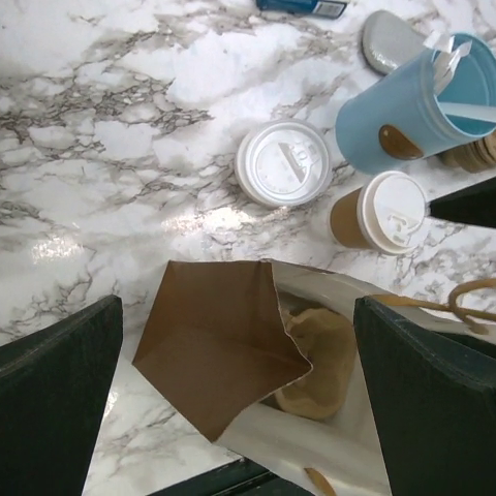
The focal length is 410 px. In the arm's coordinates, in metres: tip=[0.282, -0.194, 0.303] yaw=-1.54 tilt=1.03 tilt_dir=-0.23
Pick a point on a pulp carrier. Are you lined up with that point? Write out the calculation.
Pulp carrier: at (326, 351)
Going straight down, the gripper lands at: (140, 298)
Gap right in the image ≈ 0.174 m
Gap up in the image ≈ -0.054 m
Image right, in the arm's axes = (cos(yaw), sin(yaw)) = (cos(-1.54), sin(-1.54)) = (0.031, -1.000)
Image up, in the arm's axes = (-sin(yaw), cos(yaw)) = (1.000, 0.031)
Move = gap right × image right + gap up × image up = 0.174 × (0.031, -1.000) + (-0.054) × (1.000, 0.031) = (-0.049, -0.176) m
Target = tip + move = (0.282, -0.194) + (-0.049, -0.176) = (0.233, -0.370) m
Distance to move = √((-0.049)² + (-0.176)²) = 0.183 m
Lined up (within 0.02 m)? 0.183 ≥ 0.02, so no
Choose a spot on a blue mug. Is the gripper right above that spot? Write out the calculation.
Blue mug: at (419, 103)
Going straight down, the gripper lands at: (140, 298)
Gap right in the image ≈ 0.238 m
Gap up in the image ≈ 0.186 m
Image right, in the arm's axes = (cos(yaw), sin(yaw)) = (cos(-1.54), sin(-1.54)) = (0.031, -1.000)
Image up, in the arm's axes = (-sin(yaw), cos(yaw)) = (1.000, 0.031)
Move = gap right × image right + gap up × image up = 0.238 × (0.031, -1.000) + 0.186 × (1.000, 0.031) = (0.193, -0.232) m
Target = tip + move = (0.282, -0.194) + (0.193, -0.232) = (0.475, -0.426) m
Distance to move = √(0.193² + (-0.232)²) = 0.302 m
Lined up (within 0.02 m)? 0.302 ≥ 0.02, so no
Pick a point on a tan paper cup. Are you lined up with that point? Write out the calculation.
Tan paper cup: at (382, 212)
Going straight down, the gripper lands at: (140, 298)
Gap right in the image ≈ 0.223 m
Gap up in the image ≈ 0.086 m
Image right, in the arm's axes = (cos(yaw), sin(yaw)) = (cos(-1.54), sin(-1.54)) = (0.031, -1.000)
Image up, in the arm's axes = (-sin(yaw), cos(yaw)) = (1.000, 0.031)
Move = gap right × image right + gap up × image up = 0.223 × (0.031, -1.000) + 0.086 × (1.000, 0.031) = (0.093, -0.220) m
Target = tip + move = (0.282, -0.194) + (0.093, -0.220) = (0.375, -0.414) m
Distance to move = √(0.093² + (-0.220)²) = 0.239 m
Lined up (within 0.02 m)? 0.239 ≥ 0.02, so no
